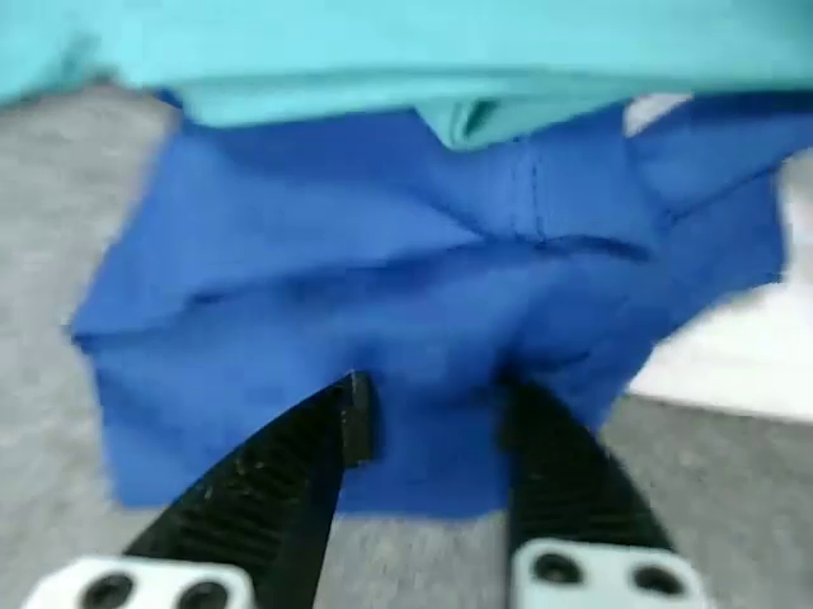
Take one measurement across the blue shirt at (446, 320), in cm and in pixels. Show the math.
Real size ~ 8.5 cm
Edge pixels: (438, 140), (455, 517)
Apparent size = sqrt((455 - 438)**2 + (517 - 140)**2) = 377 px
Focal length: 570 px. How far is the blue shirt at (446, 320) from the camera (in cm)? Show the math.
Depth = focal length * real size / apparent size = 570 * 8.5 / 377 = 12.9 cm
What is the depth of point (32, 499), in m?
0.148
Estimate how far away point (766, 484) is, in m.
0.131
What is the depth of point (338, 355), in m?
0.127
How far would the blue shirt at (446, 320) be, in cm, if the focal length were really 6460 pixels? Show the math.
Depth = focal length * real size / apparent size = 6460 * 8.5 / 377 = 145.6 cm
